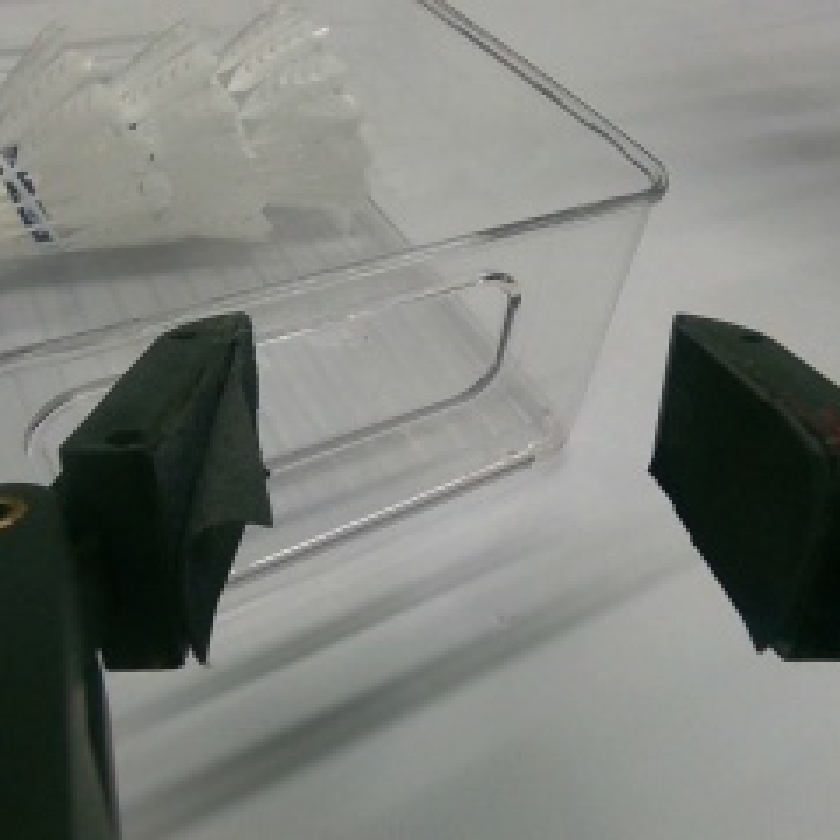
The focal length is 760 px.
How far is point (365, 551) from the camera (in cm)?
17.7
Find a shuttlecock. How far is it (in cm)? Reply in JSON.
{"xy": [148, 155], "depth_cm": 20.8}
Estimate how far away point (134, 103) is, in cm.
20.5
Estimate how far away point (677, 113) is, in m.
0.343
